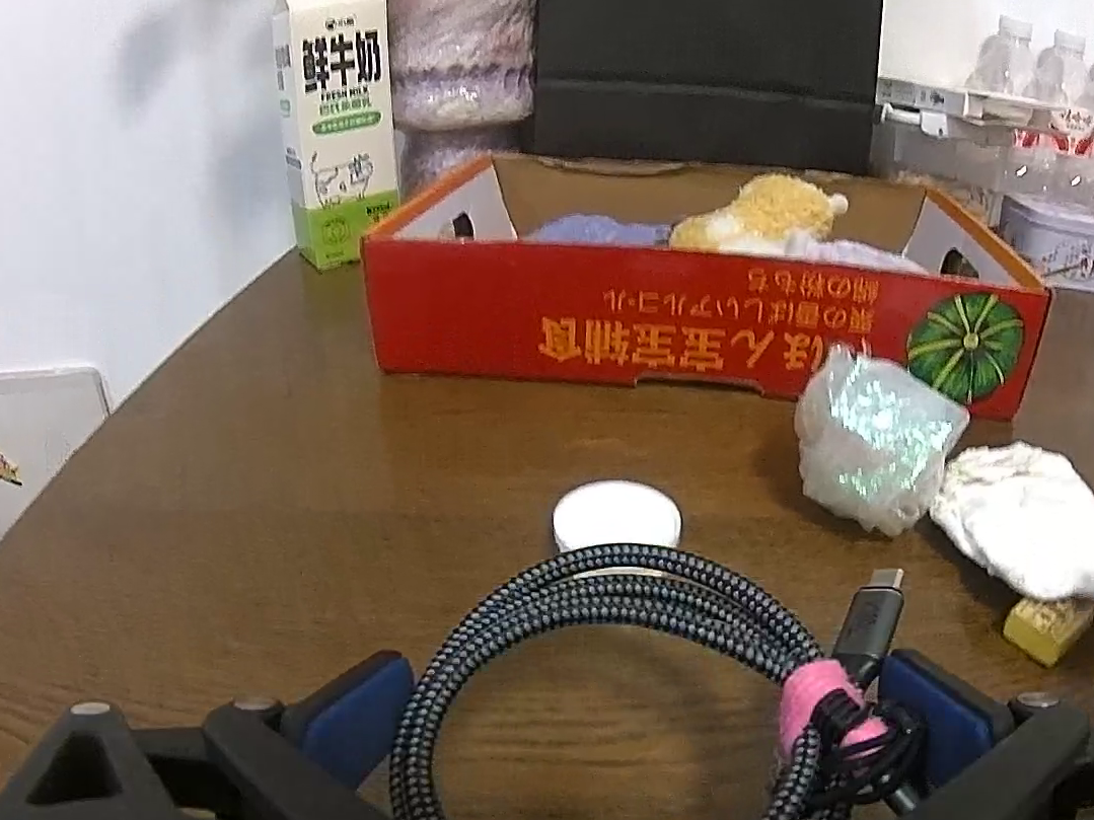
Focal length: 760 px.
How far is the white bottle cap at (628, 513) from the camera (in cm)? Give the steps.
Physical size ≈ 4.1 cm
Edges: (552, 517), (679, 512)
Size in the image = √((679 - 552)² + (517 - 512)²) = 127 px
Distance from the camera = focal length · physical size / size in the image = 760 · 4.1 / 127 = 24.5 cm
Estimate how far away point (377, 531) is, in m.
0.258
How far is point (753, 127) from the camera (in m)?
0.512
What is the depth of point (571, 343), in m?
0.341
